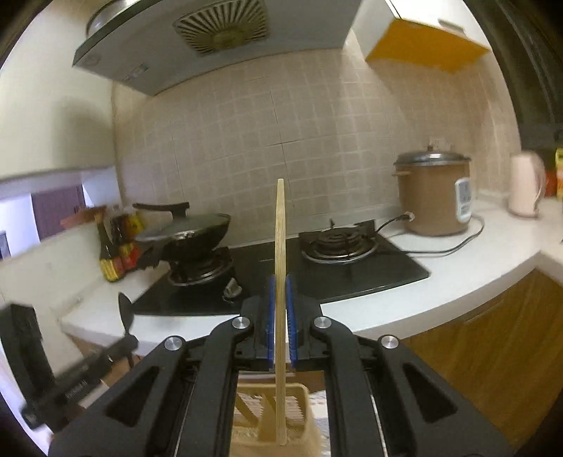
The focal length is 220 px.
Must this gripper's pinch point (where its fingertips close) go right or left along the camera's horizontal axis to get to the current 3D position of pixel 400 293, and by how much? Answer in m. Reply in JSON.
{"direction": "right", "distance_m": 0.221}

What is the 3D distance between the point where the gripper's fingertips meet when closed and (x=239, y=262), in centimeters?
54.6

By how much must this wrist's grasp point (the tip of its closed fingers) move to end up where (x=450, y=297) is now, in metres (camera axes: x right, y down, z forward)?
(0.297, 0.083, 0.148)

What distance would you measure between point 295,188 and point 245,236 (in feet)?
0.930

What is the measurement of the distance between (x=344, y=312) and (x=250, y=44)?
2.975ft

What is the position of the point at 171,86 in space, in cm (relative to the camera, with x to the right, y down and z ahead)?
(-49.6, -65.1, 73.3)

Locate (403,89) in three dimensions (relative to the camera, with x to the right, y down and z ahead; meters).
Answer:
(0.542, -0.617, 0.690)

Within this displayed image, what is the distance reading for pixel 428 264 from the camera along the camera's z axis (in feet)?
1.312

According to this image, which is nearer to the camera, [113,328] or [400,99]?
[113,328]

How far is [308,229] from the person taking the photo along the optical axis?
87.1cm

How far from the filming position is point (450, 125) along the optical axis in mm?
706

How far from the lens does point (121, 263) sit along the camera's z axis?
2.260 ft

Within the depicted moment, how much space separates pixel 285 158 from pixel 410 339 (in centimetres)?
72.6

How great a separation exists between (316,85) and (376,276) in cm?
74.8

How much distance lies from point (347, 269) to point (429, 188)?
13.18 inches

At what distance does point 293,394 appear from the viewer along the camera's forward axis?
0.180m

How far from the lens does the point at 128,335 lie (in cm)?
16.1

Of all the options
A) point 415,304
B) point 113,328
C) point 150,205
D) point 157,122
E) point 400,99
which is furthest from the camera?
point 157,122

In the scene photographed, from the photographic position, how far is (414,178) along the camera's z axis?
524 millimetres

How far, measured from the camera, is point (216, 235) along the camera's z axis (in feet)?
1.879

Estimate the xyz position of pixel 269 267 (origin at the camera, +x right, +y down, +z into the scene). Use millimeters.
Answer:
(-29, 103, 576)

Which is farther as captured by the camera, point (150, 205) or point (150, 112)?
point (150, 112)

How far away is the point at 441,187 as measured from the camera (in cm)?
46.6

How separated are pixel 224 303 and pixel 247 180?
534 millimetres

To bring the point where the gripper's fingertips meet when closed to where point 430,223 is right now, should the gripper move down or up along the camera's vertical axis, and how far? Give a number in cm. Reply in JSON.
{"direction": "up", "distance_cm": 5.4}

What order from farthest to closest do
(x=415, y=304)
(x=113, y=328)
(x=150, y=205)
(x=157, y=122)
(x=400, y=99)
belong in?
(x=157, y=122) → (x=400, y=99) → (x=150, y=205) → (x=113, y=328) → (x=415, y=304)

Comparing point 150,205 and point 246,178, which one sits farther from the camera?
point 246,178
